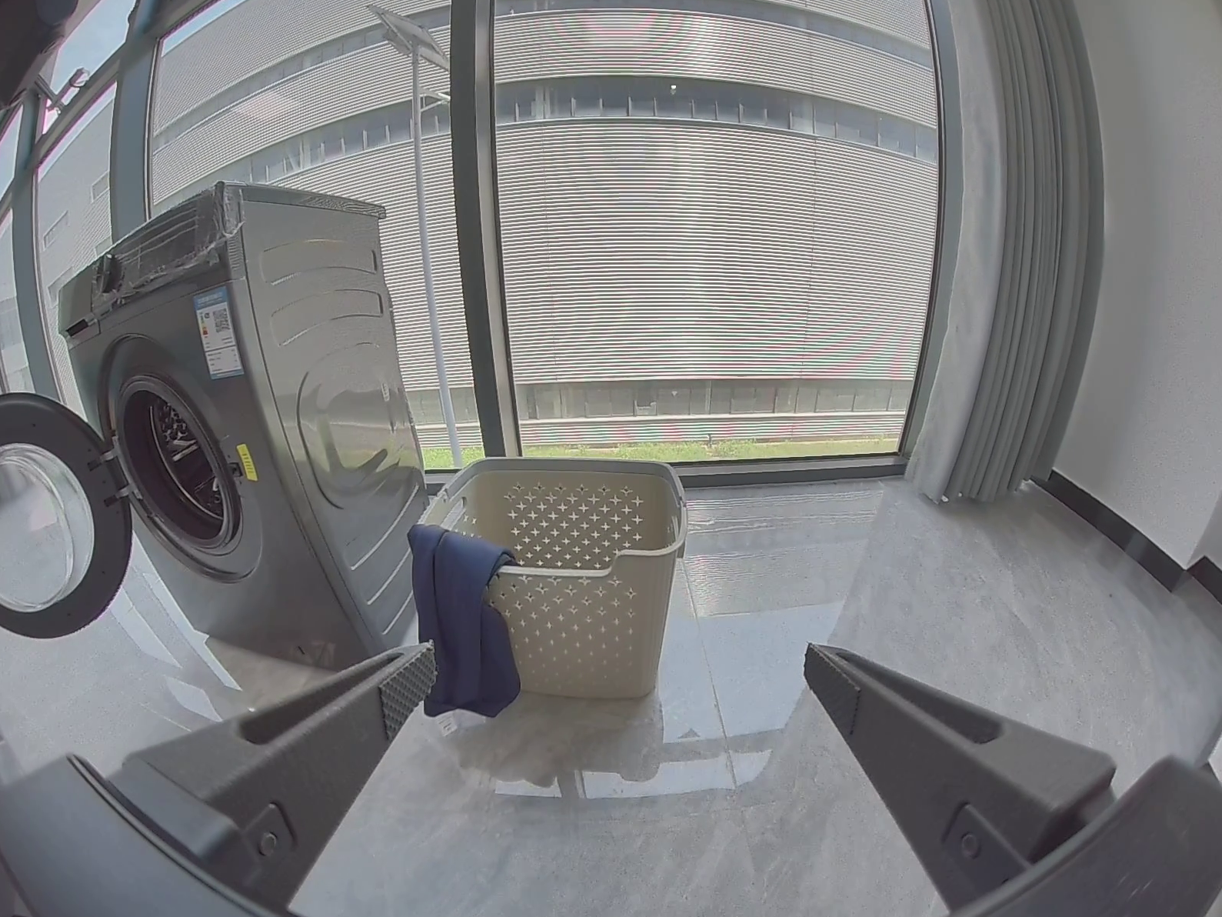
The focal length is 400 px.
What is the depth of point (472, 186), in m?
0.834
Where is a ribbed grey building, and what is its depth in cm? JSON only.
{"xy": [718, 110], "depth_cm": 88.3}
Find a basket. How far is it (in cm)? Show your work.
Position in the image: (595, 532)
Opposite edges: (549, 694), (556, 459)
Size in pixels = √((556 − 549)² + (694 − 459)²) = 235 px
Real size ≈ 41.0 cm
Depth = focal length × real size / size in pixels = 400 × 41.0 / 235 = 69.8 cm
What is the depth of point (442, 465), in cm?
128.5
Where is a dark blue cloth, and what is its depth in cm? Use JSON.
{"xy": [451, 565], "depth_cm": 46.7}
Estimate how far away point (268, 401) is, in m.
0.412
